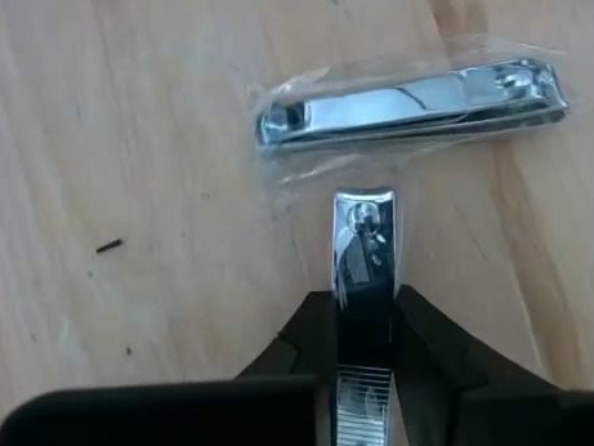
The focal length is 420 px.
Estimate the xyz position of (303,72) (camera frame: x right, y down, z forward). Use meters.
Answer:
(0.002, -0.043, 0.120)

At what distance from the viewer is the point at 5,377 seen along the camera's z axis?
0.122 m

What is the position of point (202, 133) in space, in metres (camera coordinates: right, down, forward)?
(-0.027, -0.026, 0.122)

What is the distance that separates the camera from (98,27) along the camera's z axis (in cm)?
12.8

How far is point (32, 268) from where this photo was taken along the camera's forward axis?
0.405 ft

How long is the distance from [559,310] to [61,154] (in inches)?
5.79

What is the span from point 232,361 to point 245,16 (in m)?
0.099

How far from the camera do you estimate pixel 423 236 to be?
113mm

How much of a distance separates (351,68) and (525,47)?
0.164 ft

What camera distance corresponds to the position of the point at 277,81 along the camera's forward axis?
12.1cm

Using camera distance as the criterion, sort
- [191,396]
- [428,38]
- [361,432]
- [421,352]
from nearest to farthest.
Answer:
[191,396]
[421,352]
[361,432]
[428,38]

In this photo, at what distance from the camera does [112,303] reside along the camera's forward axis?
120mm

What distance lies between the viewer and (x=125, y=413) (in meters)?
0.037

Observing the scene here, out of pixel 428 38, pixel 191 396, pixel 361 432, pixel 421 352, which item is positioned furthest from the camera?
pixel 428 38

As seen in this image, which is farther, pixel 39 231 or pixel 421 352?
pixel 39 231

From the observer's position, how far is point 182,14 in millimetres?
126

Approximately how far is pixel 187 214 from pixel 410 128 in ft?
0.217

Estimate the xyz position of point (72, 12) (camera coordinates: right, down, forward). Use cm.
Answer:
(-6.7, -6.3, 12.9)

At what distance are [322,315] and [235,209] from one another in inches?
1.81

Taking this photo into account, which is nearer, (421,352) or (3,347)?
(421,352)

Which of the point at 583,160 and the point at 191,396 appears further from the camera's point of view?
the point at 583,160

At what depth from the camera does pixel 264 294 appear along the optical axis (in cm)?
11.6

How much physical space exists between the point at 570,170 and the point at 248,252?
92 mm
